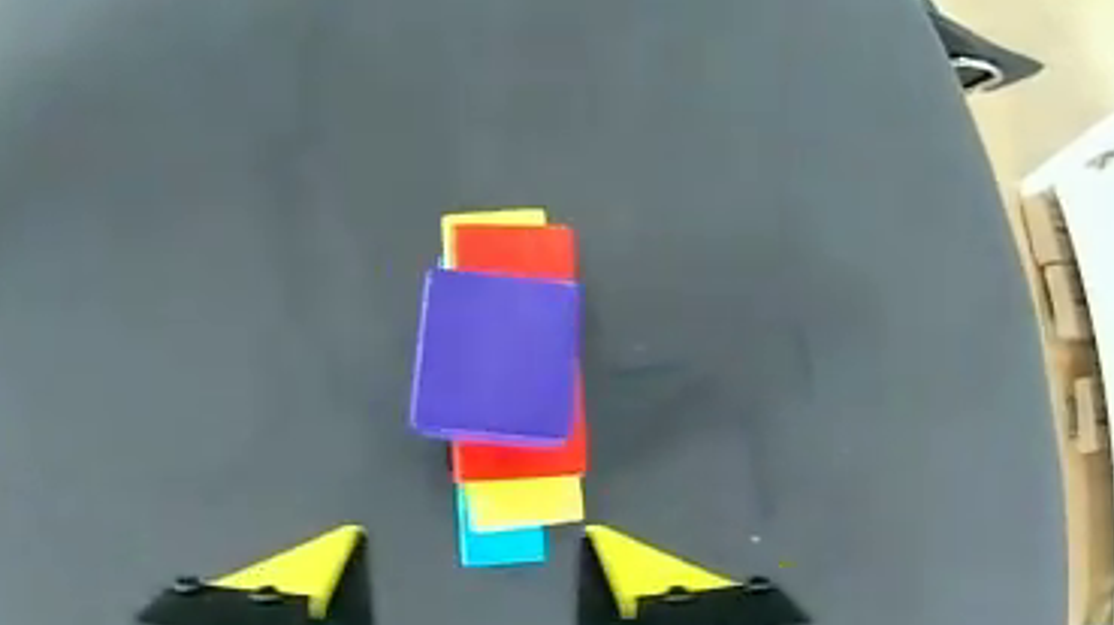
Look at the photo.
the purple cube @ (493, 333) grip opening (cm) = 3.4
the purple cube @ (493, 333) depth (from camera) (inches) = 5.5
